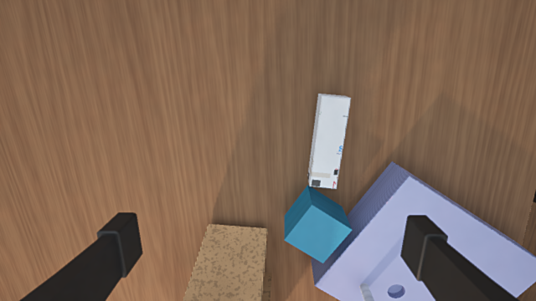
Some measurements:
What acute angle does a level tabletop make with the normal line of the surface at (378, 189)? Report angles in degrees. 0
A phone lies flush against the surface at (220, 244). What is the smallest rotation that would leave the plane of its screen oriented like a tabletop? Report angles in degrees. 73
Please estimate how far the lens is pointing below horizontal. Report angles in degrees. 73
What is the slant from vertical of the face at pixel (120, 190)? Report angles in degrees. 90
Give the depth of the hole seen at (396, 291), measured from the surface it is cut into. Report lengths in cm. 0.5
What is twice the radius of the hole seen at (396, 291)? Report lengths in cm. 1.2
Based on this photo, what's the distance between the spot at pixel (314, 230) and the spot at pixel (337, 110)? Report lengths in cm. 7.8
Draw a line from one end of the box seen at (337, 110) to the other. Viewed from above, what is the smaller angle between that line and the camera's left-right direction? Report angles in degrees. 85
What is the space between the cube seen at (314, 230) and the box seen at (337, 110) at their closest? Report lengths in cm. 0.6
